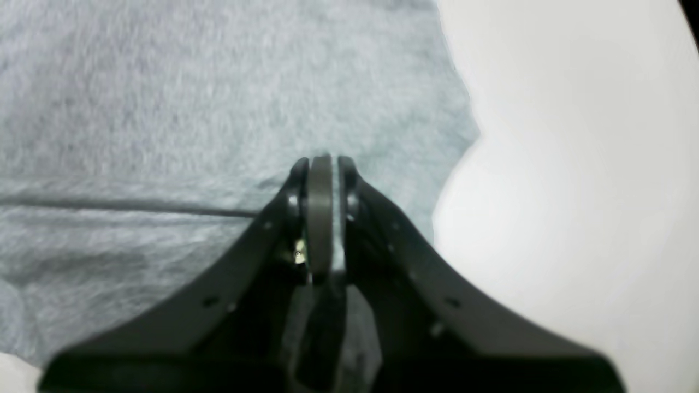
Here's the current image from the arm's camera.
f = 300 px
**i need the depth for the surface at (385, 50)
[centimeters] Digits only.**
20.3

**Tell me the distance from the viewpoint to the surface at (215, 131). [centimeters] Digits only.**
18.1

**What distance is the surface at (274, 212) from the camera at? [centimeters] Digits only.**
9.1

